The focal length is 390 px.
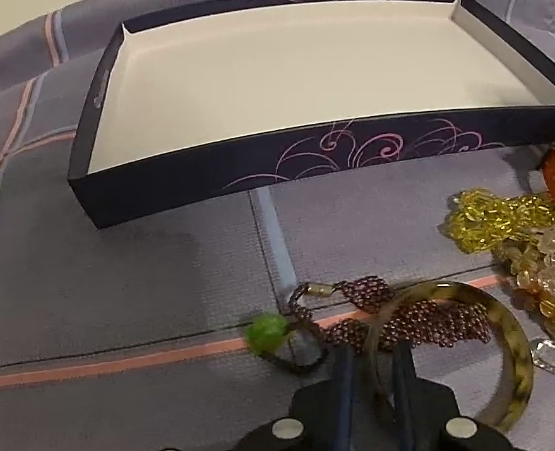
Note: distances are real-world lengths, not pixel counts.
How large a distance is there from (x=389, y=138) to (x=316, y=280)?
0.08 metres

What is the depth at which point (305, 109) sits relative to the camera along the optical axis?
214 mm

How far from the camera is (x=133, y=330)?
138mm

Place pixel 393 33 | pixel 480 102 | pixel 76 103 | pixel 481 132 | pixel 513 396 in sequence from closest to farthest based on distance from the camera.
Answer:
pixel 513 396, pixel 481 132, pixel 480 102, pixel 76 103, pixel 393 33

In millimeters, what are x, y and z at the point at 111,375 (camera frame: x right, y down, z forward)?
(-64, 52, 126)

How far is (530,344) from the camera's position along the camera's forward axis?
0.12 m

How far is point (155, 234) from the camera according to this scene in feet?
0.55

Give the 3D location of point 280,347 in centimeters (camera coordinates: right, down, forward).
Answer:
(0.0, 4.2, 12.9)

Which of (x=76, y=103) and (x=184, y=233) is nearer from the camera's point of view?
(x=184, y=233)

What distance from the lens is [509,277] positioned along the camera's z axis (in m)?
0.14

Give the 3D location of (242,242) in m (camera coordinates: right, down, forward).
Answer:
(-0.015, 0.007, 0.160)

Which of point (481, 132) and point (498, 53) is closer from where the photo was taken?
point (481, 132)

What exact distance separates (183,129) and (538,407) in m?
0.22

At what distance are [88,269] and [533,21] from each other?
537 mm

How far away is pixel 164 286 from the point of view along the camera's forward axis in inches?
5.87

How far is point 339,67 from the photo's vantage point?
0.800 feet

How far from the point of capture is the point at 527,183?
0.568 ft

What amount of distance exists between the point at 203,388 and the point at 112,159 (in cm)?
13.7

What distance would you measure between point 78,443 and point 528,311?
0.591 feet

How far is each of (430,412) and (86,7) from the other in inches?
16.23

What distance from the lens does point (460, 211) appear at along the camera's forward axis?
0.16 metres

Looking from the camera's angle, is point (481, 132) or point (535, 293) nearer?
point (535, 293)

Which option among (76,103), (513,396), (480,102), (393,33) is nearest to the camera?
(513,396)
